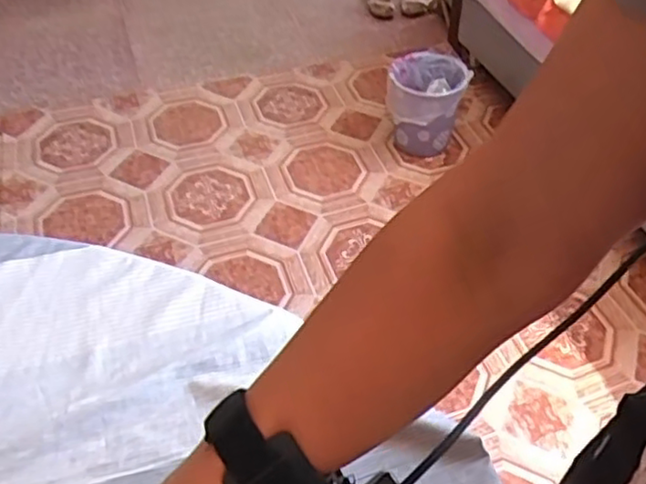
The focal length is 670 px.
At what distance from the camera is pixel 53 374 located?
509mm

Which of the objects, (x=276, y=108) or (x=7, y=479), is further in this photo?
(x=276, y=108)

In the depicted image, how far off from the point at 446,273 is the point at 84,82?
2204 mm

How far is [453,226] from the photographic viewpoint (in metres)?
0.288

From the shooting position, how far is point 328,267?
1565mm

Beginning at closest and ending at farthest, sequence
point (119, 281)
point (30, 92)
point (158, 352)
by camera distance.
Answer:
point (158, 352), point (119, 281), point (30, 92)

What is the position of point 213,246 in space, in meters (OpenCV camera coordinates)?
(-0.267, 0.010, 1.651)

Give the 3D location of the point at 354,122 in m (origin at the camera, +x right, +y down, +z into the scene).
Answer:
(0.096, -0.363, 2.008)

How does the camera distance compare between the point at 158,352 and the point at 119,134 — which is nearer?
the point at 158,352

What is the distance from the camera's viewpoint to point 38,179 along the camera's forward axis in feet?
6.204

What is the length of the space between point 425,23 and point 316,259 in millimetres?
1290

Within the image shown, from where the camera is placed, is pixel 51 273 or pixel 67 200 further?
pixel 67 200

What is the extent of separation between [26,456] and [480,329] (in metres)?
0.323

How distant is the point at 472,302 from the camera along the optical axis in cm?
29.5

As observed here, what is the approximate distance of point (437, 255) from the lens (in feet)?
0.957

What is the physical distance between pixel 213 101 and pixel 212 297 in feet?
5.483

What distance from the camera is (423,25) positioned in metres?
2.461

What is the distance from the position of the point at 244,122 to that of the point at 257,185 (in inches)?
11.05

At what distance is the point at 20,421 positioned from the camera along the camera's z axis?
47.5cm

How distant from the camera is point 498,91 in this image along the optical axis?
2.038m

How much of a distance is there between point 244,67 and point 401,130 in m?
0.750

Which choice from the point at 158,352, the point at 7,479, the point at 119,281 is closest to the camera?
the point at 7,479

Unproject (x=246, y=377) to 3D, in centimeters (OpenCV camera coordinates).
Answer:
(-5.5, 9.9, 49.5)
